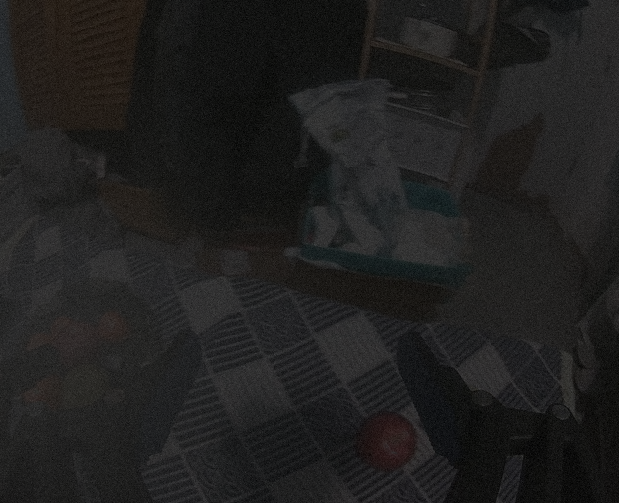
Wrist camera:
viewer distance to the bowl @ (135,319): 38.8 centimeters
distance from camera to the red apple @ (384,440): 27.0 centimeters
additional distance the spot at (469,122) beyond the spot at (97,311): 23.9 centimeters
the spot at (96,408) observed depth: 6.0 centimeters
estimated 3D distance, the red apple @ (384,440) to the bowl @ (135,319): 37.0 centimeters
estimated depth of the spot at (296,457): 29.1 centimeters
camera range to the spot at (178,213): 93.0 centimeters
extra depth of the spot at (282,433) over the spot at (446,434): 24.3 centimeters
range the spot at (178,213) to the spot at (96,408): 96.1 centimeters
